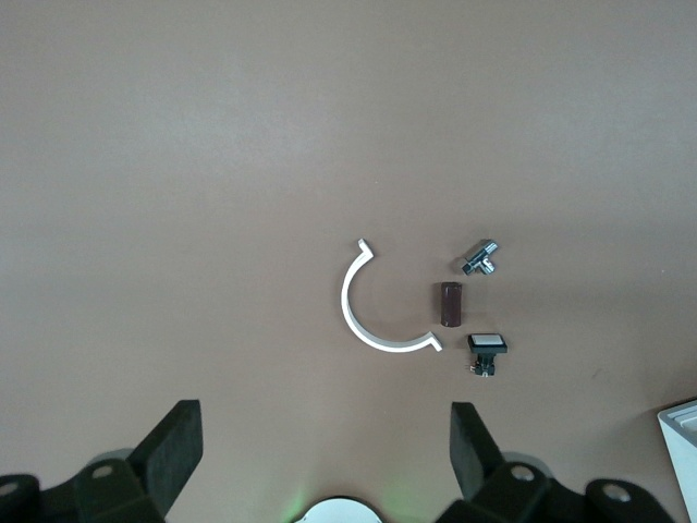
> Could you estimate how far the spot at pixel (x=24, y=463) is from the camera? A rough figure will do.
I'd estimate 74 centimeters.
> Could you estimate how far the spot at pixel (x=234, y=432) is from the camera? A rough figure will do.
I'd estimate 70 centimeters.
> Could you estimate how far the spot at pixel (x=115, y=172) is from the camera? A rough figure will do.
I'd estimate 62 centimeters.
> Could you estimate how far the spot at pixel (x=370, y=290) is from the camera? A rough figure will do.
I'd estimate 63 centimeters.
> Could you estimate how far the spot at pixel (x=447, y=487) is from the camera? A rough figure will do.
I'd estimate 70 centimeters.
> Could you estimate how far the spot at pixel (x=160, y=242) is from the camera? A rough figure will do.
I'd estimate 64 centimeters.
